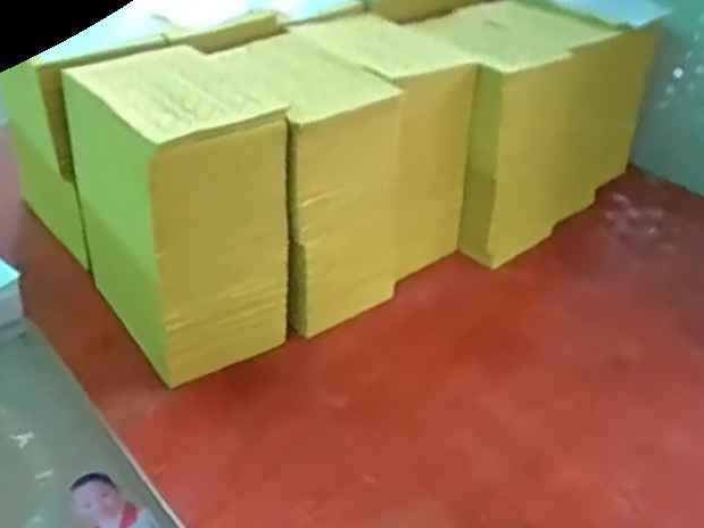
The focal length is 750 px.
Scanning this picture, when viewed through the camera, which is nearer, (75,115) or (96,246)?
(75,115)

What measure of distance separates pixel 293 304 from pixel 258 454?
142 mm

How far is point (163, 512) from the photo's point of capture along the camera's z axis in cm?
40.7

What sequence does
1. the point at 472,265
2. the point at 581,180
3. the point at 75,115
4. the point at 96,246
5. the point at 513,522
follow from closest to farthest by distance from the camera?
the point at 513,522
the point at 75,115
the point at 96,246
the point at 472,265
the point at 581,180

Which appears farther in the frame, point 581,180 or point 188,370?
point 581,180

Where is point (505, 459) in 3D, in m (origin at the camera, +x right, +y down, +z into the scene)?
(0.119, 0.151, 0.580)

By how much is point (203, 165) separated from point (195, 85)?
0.284 feet

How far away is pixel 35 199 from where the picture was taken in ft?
2.54

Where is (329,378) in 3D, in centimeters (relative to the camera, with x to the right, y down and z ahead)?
(-1.9, 9.5, 62.1)

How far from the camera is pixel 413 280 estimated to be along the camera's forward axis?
2.425ft

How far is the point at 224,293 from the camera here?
0.60m

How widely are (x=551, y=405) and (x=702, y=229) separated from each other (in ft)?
1.32

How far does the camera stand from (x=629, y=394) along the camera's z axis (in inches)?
25.37

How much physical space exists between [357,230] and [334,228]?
28 millimetres

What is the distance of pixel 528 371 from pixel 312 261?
0.21 meters

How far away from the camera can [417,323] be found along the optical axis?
2.190ft

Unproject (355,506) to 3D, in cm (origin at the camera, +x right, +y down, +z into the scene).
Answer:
(0.2, 17.4, 53.7)

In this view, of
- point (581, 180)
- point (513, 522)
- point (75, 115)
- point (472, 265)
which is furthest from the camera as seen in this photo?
point (581, 180)

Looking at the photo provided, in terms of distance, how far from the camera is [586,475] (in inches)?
22.74

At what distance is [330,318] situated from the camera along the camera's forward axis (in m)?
0.67

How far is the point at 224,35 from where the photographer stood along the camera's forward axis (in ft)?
2.22

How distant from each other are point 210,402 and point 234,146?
0.20 meters

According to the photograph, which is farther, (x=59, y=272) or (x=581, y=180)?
(x=581, y=180)
